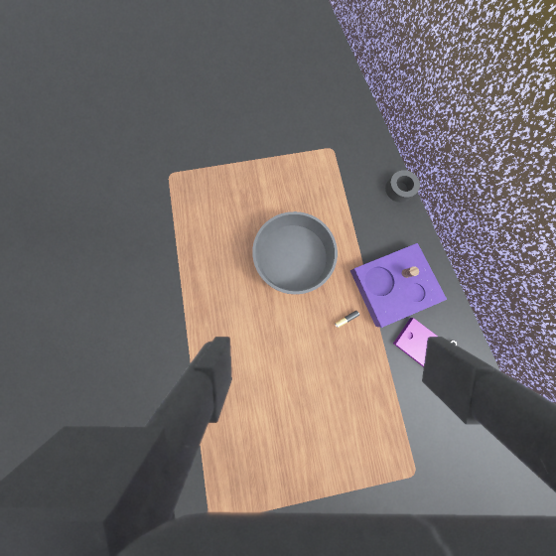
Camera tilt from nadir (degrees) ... 9
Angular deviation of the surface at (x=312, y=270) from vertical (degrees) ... 90
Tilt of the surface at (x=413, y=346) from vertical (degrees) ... 90
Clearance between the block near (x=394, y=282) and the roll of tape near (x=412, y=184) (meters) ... 0.09
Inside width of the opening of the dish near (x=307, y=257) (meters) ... 0.13
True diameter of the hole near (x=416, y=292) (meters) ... 0.03
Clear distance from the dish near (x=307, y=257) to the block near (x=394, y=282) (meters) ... 0.04
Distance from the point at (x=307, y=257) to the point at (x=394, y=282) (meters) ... 0.15
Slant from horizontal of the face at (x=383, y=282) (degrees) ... 0
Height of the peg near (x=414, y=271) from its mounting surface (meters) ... 0.02
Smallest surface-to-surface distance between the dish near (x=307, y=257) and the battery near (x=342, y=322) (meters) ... 0.07
